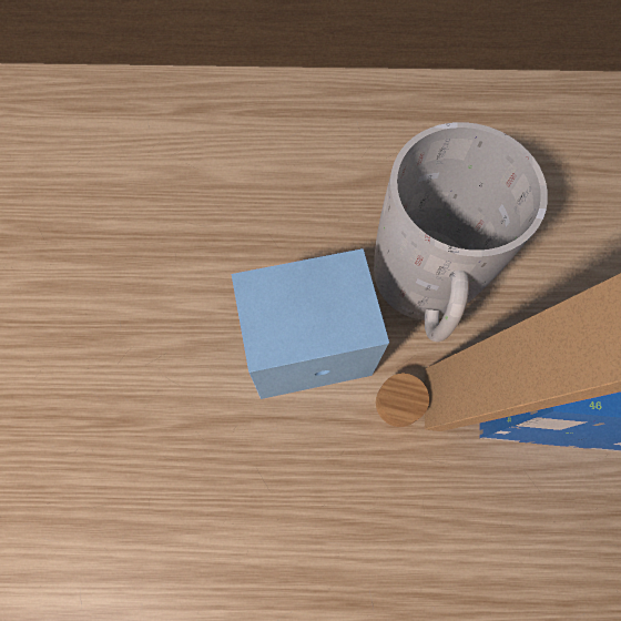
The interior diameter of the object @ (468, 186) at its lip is 0.083 m.
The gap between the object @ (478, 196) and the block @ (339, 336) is 0.017 m.
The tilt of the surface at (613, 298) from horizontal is 77°.
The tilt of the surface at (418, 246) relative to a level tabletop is 90°.
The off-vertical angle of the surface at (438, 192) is 2°.
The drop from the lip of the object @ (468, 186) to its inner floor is 0.117 m.
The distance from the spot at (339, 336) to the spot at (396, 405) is 0.080 m.
